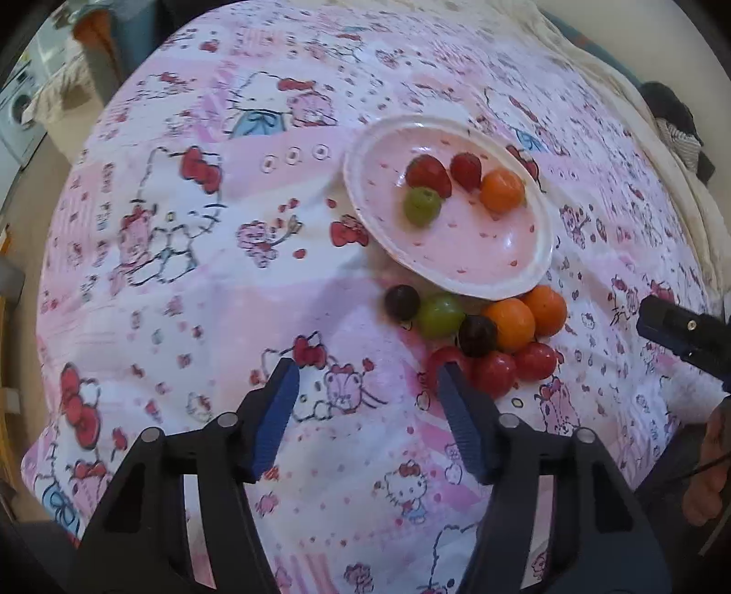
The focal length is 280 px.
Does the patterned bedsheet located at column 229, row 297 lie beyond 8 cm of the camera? yep
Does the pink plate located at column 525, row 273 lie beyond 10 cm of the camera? yep
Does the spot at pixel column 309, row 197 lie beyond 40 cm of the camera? nope
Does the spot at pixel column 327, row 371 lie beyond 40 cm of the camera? nope
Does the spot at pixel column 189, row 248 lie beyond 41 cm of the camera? nope
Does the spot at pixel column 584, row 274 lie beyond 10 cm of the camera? yep
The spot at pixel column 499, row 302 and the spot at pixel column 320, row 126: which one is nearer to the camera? the spot at pixel column 499, row 302
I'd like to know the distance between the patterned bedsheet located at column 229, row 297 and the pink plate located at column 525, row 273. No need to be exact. 22 cm
